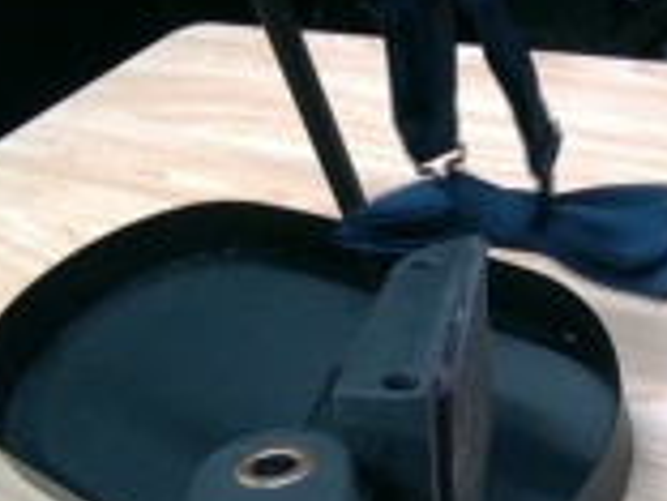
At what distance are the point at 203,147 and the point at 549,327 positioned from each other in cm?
30.8

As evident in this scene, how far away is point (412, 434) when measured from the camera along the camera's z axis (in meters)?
0.073

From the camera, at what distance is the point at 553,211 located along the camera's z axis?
280mm

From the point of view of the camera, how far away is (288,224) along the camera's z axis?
0.451m

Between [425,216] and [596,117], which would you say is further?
[596,117]

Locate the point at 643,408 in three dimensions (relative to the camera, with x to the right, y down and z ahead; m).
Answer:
(0.110, 0.057, 0.317)

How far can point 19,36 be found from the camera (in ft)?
4.164

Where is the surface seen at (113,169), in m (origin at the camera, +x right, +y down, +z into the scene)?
(-0.128, -0.049, 0.616)

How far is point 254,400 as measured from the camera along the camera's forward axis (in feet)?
1.285

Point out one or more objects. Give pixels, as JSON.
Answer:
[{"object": "dark blue bow tie", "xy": [549, 224]}]

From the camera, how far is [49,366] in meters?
0.463

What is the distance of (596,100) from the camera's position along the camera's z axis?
0.498m

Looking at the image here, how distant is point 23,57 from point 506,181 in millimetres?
956

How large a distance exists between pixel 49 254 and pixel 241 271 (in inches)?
5.38

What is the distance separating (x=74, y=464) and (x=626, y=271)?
9.56 inches

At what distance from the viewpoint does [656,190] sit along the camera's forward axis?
277 mm

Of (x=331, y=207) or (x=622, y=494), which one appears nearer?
(x=622, y=494)

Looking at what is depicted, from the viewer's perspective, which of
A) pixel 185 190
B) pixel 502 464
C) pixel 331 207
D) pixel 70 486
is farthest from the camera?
pixel 185 190
